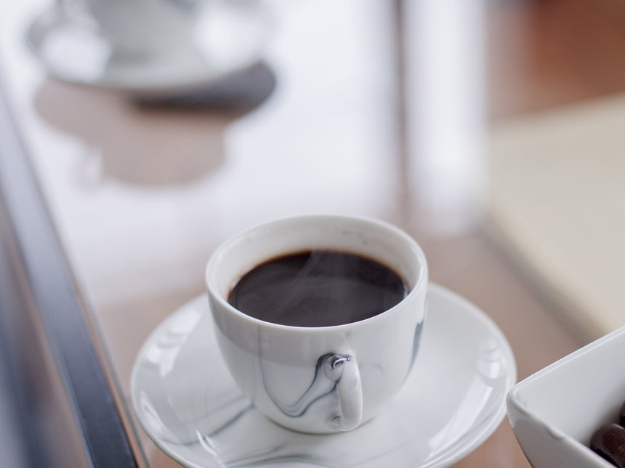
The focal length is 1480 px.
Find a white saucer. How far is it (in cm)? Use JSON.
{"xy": [340, 458], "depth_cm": 47.2}
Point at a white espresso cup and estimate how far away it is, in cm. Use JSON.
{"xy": [318, 353], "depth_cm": 45.6}
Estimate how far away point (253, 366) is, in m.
0.467
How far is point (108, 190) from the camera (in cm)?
65.6
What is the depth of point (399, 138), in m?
0.699
